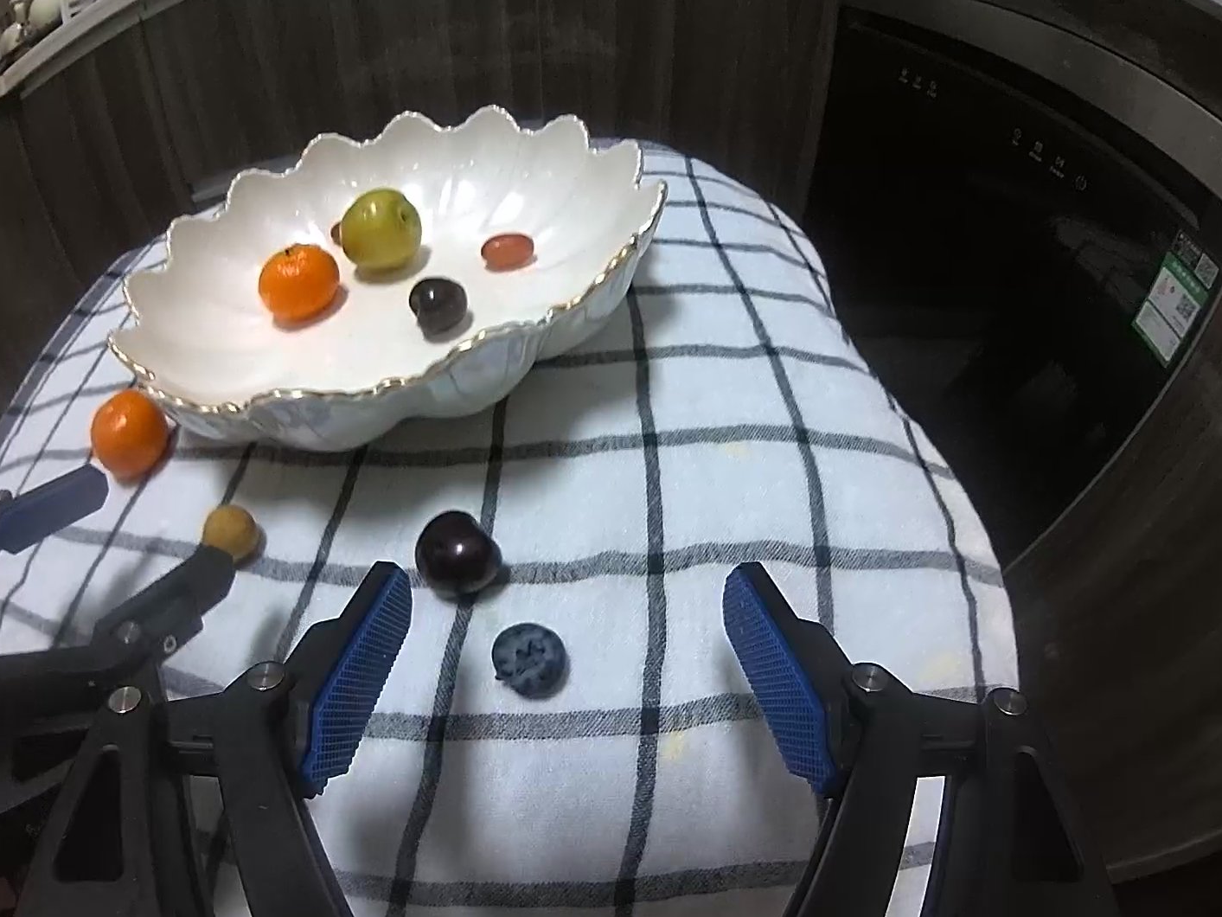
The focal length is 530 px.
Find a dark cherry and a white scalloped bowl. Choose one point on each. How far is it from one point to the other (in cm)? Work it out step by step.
Dark cherry: at (456, 552), depth ≈ 15.6 cm
White scalloped bowl: at (353, 423), depth ≈ 16.0 cm
Gap in the image plane ≈ 5.2 cm
Depth gap = 16.0 − 15.6 = 0.4 cm
Straight-line distance = √(gap in the image plane² + depth gap²) = √(5.2² + 0.4²) = 5.2 cm
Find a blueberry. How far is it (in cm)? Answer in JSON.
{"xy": [531, 659], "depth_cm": 13.9}
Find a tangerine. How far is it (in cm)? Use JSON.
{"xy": [131, 432], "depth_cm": 18.9}
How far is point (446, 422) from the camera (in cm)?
22.1
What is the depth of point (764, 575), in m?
0.110
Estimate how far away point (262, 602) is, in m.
0.163
